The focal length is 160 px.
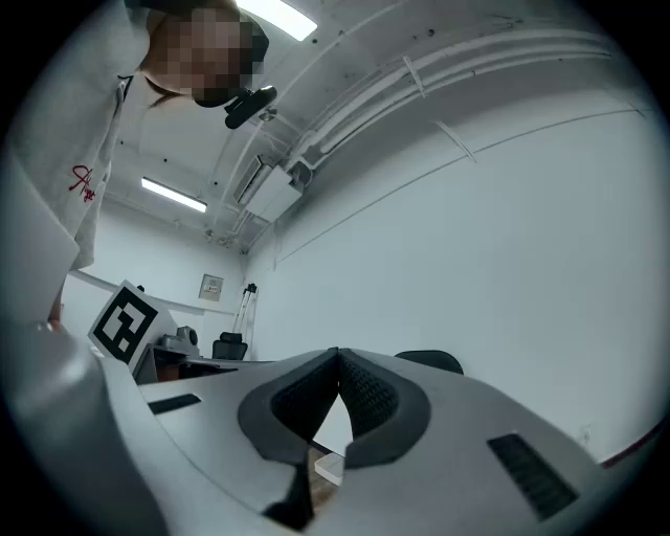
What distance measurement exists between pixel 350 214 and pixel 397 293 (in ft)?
2.74

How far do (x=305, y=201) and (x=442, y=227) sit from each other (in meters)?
1.82

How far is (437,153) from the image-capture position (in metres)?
0.91

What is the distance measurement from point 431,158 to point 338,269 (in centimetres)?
114.2

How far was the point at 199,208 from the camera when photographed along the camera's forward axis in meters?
1.88

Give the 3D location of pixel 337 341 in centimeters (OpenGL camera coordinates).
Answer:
(0.5, -55.2, -110.6)

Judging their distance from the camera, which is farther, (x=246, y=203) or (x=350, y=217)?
(x=246, y=203)

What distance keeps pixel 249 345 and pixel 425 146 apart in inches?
131.03

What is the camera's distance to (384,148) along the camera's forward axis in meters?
1.30

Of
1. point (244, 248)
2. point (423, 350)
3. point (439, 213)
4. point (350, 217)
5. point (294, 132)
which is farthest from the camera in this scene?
point (244, 248)

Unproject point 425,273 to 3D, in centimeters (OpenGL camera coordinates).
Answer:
(49.7, -3.7, -82.0)

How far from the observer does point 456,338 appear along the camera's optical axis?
61.8cm

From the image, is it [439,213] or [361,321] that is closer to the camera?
[439,213]

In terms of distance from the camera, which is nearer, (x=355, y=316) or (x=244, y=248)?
(x=355, y=316)

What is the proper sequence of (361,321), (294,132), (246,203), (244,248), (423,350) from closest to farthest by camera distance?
(423,350) → (361,321) → (294,132) → (246,203) → (244,248)

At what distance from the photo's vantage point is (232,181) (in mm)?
2050

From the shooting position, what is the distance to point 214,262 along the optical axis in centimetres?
297.0

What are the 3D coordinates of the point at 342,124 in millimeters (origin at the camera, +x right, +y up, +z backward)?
(57, 1382, -1217)

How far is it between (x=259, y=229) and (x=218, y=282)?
1464 mm

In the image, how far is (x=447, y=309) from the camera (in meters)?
0.69

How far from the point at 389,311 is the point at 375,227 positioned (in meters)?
0.62

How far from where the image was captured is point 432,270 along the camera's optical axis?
79.5 cm

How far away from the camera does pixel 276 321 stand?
1788 mm
